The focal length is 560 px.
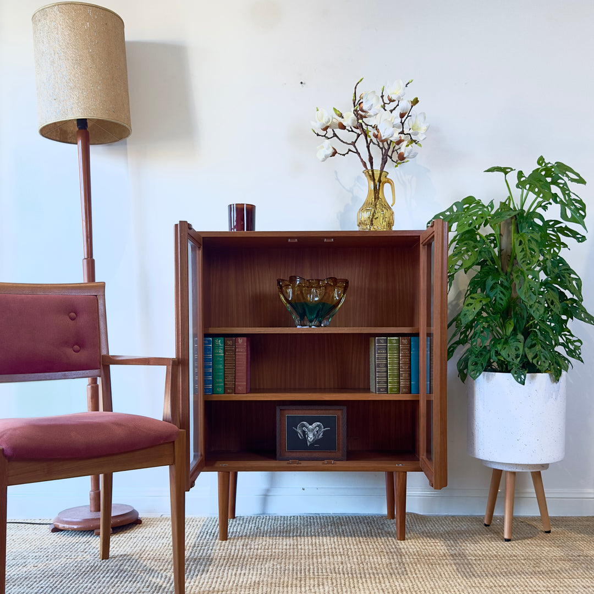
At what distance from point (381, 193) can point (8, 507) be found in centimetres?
193

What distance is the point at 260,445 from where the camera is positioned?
7.41ft

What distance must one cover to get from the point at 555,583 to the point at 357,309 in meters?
1.13

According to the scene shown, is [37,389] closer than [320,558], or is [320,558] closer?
[320,558]

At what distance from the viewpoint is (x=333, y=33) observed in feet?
7.73

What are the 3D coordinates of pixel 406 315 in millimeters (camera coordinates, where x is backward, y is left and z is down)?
(-2260, -439, 74)

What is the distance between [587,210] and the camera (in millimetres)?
2352

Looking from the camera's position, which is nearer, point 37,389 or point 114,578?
point 114,578

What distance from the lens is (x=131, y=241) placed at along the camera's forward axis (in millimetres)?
2354

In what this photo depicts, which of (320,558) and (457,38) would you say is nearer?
(320,558)

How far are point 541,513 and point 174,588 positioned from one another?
1.37 meters

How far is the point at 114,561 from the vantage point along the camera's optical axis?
1.83 metres

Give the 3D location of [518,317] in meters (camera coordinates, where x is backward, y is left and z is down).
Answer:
(-2.01, -0.79, 0.07)

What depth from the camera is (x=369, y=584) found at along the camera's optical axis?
1674 millimetres

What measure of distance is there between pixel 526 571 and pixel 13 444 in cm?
154

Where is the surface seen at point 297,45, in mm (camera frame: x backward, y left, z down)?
(-2355, -3, -1047)

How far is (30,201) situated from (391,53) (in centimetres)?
163

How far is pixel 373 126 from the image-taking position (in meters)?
2.11

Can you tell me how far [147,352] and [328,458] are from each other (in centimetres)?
86

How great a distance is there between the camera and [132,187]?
7.73 ft

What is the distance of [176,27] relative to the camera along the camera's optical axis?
236 cm
